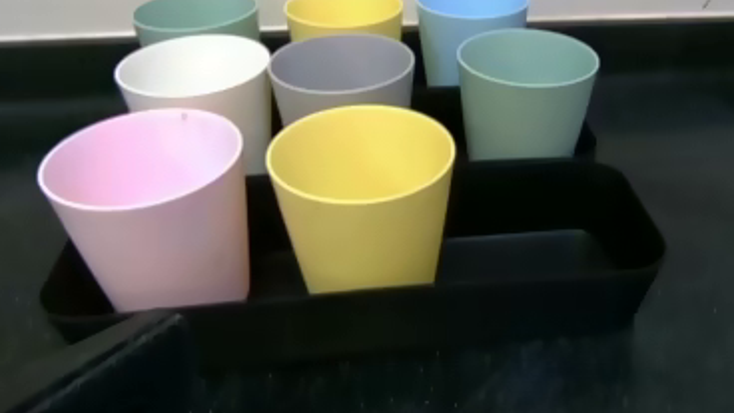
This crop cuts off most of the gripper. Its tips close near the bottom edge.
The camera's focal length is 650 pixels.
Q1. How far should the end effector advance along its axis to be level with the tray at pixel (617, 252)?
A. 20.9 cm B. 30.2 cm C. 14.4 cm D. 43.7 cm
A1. A

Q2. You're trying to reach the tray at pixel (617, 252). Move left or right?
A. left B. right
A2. B

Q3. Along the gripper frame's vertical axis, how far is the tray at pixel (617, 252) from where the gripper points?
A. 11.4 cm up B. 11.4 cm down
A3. B

